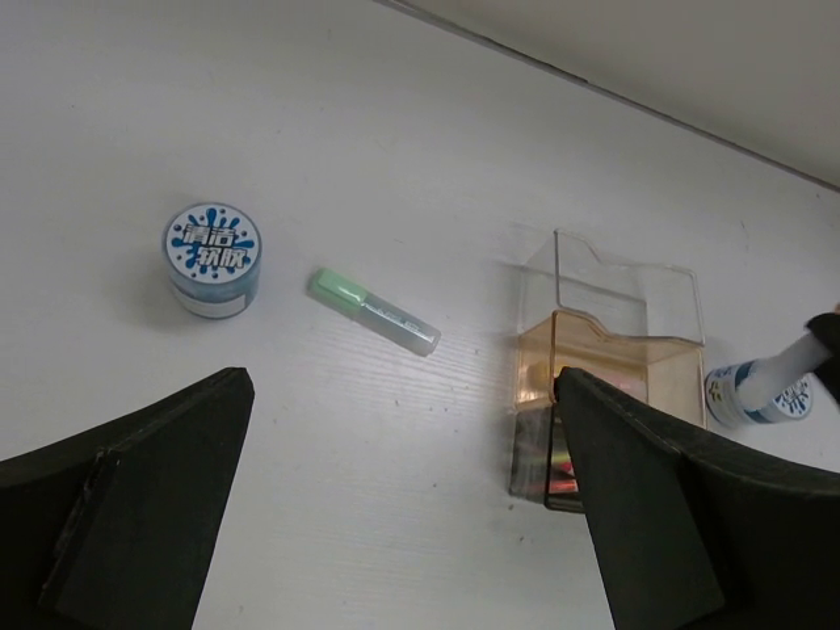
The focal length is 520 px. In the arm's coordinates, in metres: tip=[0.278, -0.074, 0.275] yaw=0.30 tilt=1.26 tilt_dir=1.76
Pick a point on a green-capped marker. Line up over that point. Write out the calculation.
Green-capped marker: at (374, 311)
Spot straight below the gripper: (299, 458)
Gap right in the image ~ 0.051 m
Gap up in the image ~ 0.118 m
Image right, in the arm's axes = (cos(yaw), sin(yaw)) = (cos(0.30), sin(0.30)) = (0.955, 0.296)
Image up, in the arm's axes = (-sin(yaw), cos(yaw)) = (-0.296, 0.955)
Move = gap right * image right + gap up * image up = 0.051 * (0.955, 0.296) + 0.118 * (-0.296, 0.955) = (0.014, 0.128) m
Target = tip + move = (0.278, -0.074) + (0.014, 0.128) = (0.292, 0.054) m
Length of the move = sqrt(0.014**2 + 0.128**2) = 0.129 m
Lined up to begin with (within 0.02 m)? 0.129 >= 0.02, so no
